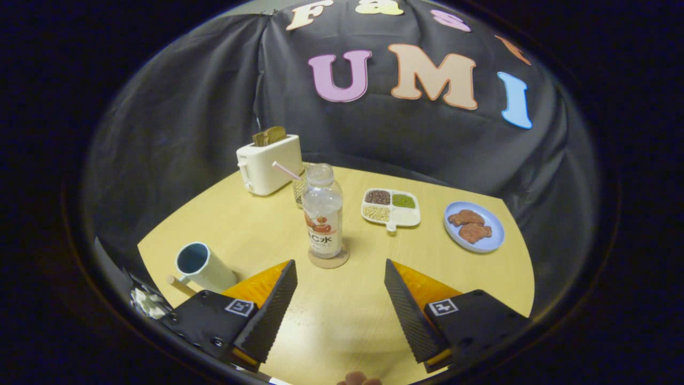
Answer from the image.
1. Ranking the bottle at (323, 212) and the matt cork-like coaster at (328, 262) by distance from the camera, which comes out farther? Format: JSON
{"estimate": "matt cork-like coaster"}
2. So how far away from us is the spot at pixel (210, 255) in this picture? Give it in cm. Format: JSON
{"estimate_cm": 20.5}
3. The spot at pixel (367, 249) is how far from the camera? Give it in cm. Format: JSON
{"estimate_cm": 35.9}
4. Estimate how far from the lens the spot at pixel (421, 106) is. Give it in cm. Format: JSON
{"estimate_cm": 53.1}
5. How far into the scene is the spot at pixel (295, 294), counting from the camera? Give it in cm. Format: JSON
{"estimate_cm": 26.8}
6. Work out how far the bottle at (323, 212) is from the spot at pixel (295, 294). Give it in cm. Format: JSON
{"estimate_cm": 19.2}
